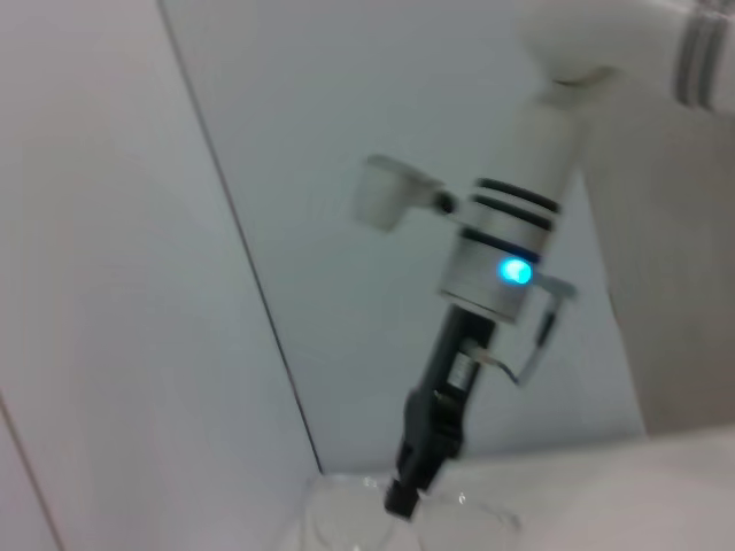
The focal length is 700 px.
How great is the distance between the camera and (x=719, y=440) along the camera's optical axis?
0.700 m

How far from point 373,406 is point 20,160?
46.8 cm

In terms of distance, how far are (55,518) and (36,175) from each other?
0.255 metres

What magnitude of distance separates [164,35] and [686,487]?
69.0 cm

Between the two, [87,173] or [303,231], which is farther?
[303,231]

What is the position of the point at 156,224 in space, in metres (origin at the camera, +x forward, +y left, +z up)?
(0.670, 0.194, 0.052)

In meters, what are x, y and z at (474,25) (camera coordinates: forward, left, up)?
(0.706, -0.115, 0.254)

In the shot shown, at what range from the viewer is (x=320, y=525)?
765 mm

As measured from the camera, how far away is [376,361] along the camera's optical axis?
811mm

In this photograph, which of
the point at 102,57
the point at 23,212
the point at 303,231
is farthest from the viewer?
the point at 303,231

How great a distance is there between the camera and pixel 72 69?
611 millimetres

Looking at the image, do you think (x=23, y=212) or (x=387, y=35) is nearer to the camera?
(x=23, y=212)

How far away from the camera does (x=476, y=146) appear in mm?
728

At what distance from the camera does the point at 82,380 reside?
1.768ft

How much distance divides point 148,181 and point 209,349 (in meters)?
0.174

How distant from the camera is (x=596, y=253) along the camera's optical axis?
2.384 ft

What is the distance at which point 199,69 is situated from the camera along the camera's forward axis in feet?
2.567

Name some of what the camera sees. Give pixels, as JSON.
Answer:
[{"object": "clear glasses", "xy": [346, 507]}]
